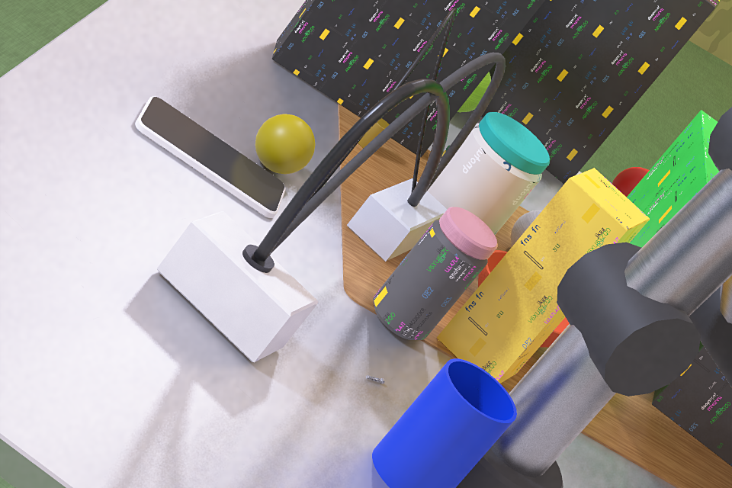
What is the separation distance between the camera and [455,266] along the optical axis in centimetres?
177.5

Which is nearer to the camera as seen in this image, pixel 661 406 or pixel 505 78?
pixel 661 406

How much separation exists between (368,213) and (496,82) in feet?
0.621

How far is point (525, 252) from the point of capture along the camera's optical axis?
180.8 cm

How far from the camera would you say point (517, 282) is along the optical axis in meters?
1.816

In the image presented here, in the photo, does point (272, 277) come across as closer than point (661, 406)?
Yes

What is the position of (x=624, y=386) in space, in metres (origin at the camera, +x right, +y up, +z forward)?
(0.207, -0.114, 1.625)

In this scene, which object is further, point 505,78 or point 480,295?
point 505,78

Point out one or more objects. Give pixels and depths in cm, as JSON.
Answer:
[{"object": "phone", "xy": [210, 156], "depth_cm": 184.9}]

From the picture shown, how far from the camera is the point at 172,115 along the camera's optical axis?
73.51 inches

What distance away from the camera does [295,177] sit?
76.68 inches

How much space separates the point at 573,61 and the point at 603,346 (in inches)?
31.44

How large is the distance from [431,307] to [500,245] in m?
0.340

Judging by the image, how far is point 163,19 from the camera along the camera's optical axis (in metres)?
2.046

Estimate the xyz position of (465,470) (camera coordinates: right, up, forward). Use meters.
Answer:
(0.079, -0.180, 1.604)

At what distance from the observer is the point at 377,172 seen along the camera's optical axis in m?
2.071

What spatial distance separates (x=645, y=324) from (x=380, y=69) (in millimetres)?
632

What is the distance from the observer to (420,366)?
1802mm
